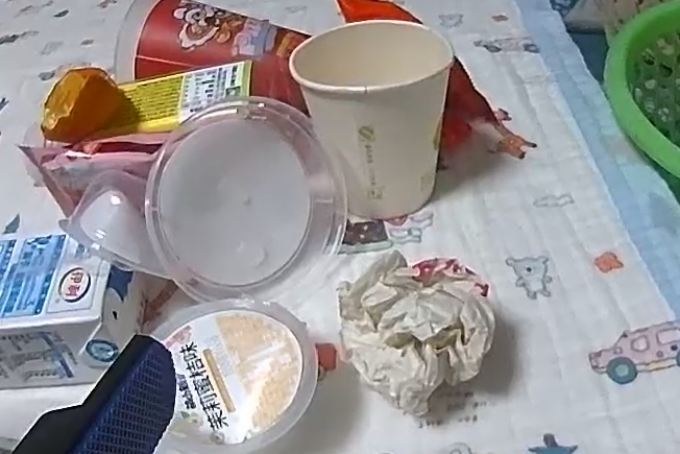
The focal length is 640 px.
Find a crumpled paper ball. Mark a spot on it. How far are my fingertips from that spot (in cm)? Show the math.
Where the fingertips would meet: pixel (441, 338), depth ≈ 12.9 cm
Crumpled paper ball: pixel (417, 331), depth ≈ 21.3 cm
Ahead = object depth - fingertip depth = 21.3 - 12.9 = 8.4 cm
Right of the fingertips ≈ -0.7 cm
Down from the fingertips ≈ 2.1 cm
Straight-line distance = sqrt(ahead^2 + right^2 + down^2) = sqrt(8.4^2 + (-0.7)^2 + 2.1^2) = 8.7 cm
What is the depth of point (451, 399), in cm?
24.1
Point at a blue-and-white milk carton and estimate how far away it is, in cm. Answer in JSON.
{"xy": [14, 310], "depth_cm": 21.9}
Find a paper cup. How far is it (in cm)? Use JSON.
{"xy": [375, 117], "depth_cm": 28.4}
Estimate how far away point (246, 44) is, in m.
0.368
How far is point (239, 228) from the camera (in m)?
0.280
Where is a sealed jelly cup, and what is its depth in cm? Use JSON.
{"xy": [245, 383], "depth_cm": 21.5}
